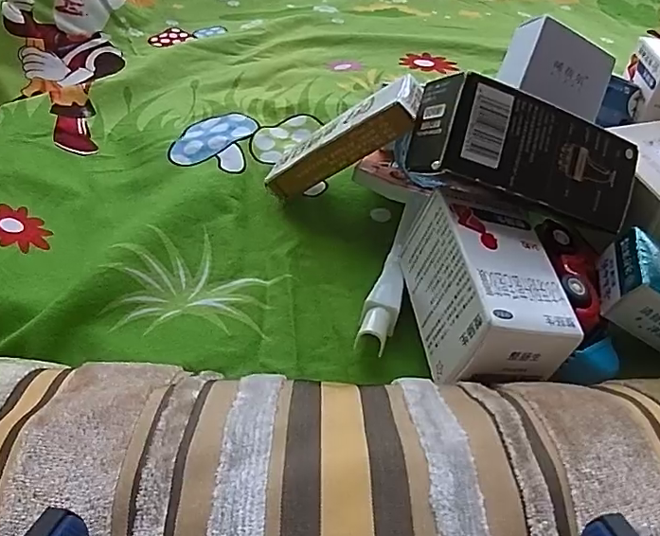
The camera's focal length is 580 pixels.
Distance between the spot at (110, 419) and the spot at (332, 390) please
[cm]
roughly 5.8cm
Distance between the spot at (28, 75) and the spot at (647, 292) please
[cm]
roughly 38.7cm
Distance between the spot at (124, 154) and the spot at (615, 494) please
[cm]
roughly 28.3cm
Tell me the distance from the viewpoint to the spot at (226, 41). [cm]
roughly 40.9cm
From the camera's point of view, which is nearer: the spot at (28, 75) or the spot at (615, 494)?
the spot at (615, 494)
